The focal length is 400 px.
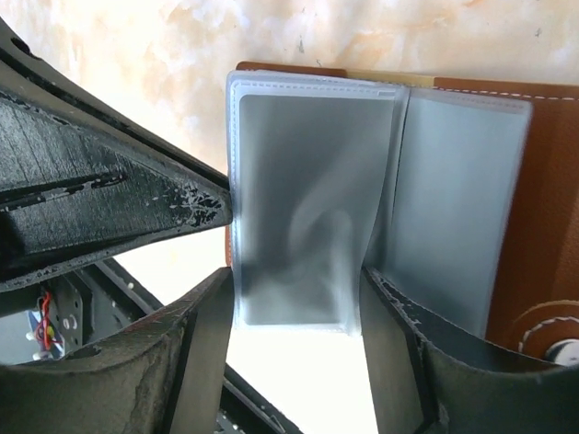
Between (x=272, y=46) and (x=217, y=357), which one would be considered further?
(x=272, y=46)

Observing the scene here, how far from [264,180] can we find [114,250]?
5.3 centimetres

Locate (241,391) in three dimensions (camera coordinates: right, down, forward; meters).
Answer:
(-0.028, 0.103, 0.235)

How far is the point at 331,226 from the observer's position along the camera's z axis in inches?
5.52

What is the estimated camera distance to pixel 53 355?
416 mm

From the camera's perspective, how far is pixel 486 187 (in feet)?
0.359

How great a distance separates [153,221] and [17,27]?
0.342 m

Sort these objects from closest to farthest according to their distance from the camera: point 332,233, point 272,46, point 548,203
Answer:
point 548,203, point 332,233, point 272,46

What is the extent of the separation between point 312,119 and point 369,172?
27 mm

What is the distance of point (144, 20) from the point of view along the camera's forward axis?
0.766 feet

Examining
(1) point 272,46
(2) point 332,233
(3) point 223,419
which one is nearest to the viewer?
(2) point 332,233

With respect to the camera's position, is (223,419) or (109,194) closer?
(109,194)

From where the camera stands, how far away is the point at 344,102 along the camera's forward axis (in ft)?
0.414

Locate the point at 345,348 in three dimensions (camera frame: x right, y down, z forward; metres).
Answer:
(0.025, 0.059, 0.175)

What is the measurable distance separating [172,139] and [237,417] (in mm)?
171

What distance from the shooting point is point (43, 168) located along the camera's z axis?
0.118 meters

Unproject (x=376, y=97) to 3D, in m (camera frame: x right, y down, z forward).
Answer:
(0.028, -0.038, 0.127)

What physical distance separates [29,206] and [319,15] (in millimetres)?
123

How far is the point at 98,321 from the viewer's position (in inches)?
13.75

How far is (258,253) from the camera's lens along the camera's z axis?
14.1 centimetres

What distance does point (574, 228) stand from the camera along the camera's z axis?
108mm

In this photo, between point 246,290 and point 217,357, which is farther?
point 246,290

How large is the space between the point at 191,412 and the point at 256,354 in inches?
5.30
